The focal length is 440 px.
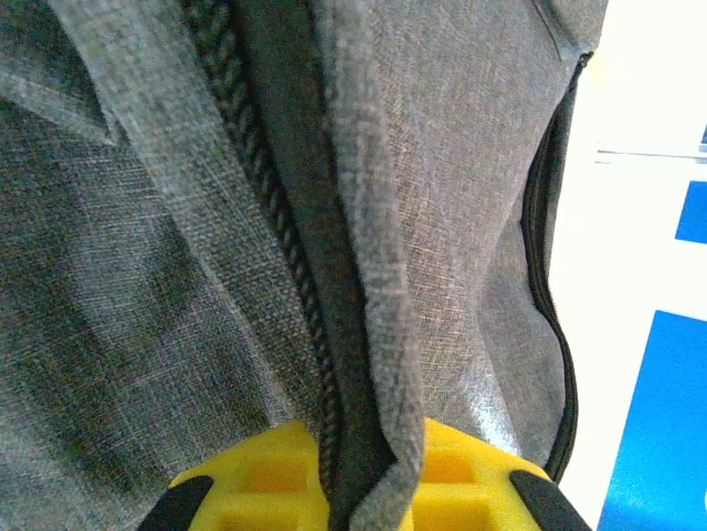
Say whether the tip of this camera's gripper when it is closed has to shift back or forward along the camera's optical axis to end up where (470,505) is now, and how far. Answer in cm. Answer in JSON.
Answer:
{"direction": "back", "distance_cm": 3.5}

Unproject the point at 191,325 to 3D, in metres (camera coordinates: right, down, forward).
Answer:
(-0.034, 0.013, 0.092)

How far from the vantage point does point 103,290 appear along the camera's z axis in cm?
8.0

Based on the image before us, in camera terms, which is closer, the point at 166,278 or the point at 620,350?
the point at 166,278

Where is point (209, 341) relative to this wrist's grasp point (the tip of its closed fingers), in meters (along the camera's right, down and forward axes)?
(-0.033, -0.018, 0.000)

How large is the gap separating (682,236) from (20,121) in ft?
2.609

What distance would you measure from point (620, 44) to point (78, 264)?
1.999 feet

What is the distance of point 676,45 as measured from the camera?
0.480 m

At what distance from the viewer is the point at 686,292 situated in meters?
0.626

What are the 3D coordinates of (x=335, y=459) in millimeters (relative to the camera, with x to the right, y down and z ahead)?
(-3, 28, 62)

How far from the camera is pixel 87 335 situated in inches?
3.15

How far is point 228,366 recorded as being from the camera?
0.096m

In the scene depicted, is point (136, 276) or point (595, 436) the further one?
point (595, 436)

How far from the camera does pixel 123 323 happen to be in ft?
0.274

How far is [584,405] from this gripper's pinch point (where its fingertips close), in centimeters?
68.4

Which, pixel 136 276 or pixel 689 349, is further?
pixel 689 349

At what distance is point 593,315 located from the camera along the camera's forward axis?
0.677 m

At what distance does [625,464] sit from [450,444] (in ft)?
2.305

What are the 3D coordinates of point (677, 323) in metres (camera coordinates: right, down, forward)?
(0.469, 0.085, 0.622)

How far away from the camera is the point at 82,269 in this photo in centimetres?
7.8

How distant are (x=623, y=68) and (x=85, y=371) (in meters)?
0.650

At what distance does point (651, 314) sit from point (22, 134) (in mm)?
762

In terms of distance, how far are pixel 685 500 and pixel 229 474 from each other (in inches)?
29.18

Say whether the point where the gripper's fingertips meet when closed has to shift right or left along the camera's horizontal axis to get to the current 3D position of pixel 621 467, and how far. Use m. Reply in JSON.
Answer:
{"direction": "right", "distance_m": 0.380}

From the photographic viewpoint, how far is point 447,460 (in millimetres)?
70
